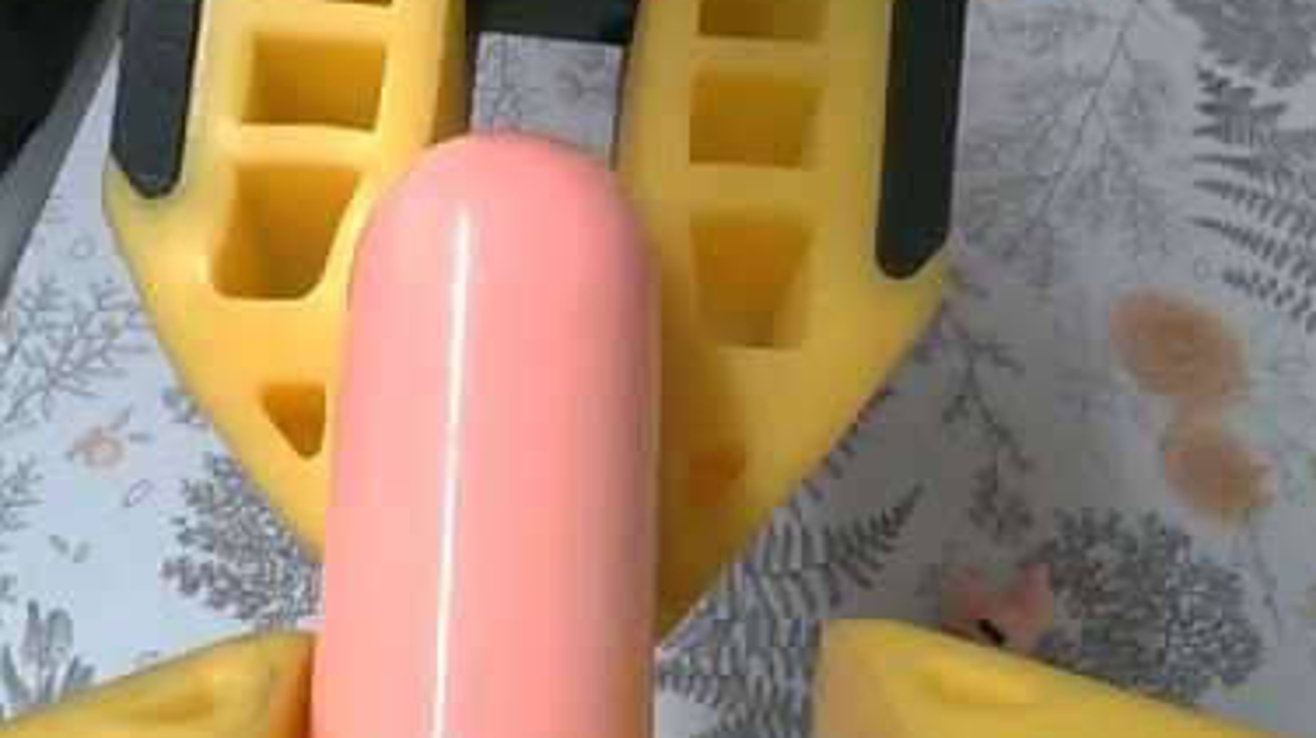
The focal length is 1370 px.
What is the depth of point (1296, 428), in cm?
37.8
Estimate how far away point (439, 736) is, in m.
0.075
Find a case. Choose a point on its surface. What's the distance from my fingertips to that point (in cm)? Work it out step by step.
Where the fingertips would meet: at (577, 690), depth ≈ 9.3 cm
Case: at (481, 557), depth ≈ 7.9 cm
Forward = object depth − fingertip depth = 7.9 − 9.3 = -1.4 cm
Right of the fingertips ≈ -0.6 cm
Down from the fingertips ≈ -1.3 cm
Total distance = √(forward² + right² + down²) = √((-1.4)² + (-0.6)² + (-1.3)²) = 2.0 cm
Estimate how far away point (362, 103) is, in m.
0.115
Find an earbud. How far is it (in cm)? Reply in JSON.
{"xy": [995, 596], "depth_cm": 32.6}
